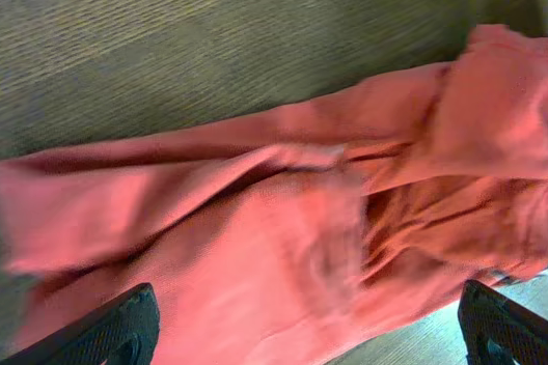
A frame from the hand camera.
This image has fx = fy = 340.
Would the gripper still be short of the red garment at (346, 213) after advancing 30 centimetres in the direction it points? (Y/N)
N

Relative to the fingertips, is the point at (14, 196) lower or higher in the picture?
Higher

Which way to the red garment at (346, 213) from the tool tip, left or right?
Right

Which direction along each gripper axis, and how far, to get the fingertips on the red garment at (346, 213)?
Right by 2.4 centimetres; down by 4.5 centimetres; forward by 12.0 centimetres

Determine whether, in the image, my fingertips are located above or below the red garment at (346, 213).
Below

